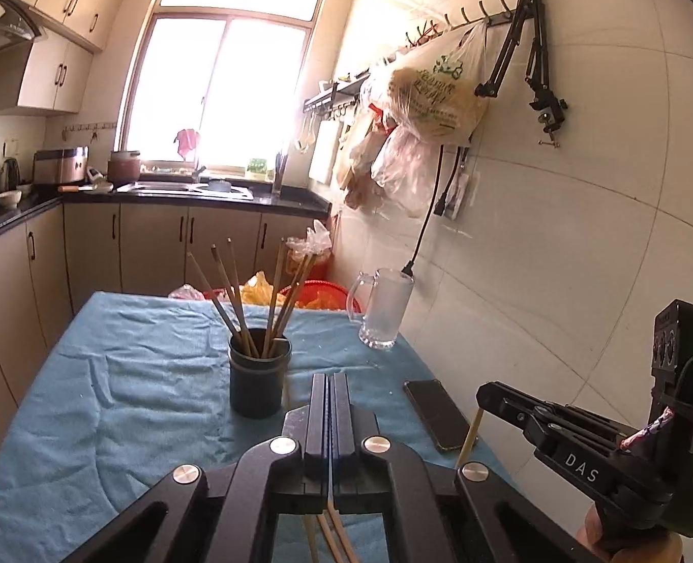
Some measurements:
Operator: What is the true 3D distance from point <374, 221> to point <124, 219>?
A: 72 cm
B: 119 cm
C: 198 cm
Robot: B
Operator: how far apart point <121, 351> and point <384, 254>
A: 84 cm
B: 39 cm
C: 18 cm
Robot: A
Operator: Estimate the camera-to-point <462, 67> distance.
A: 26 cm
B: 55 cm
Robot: B
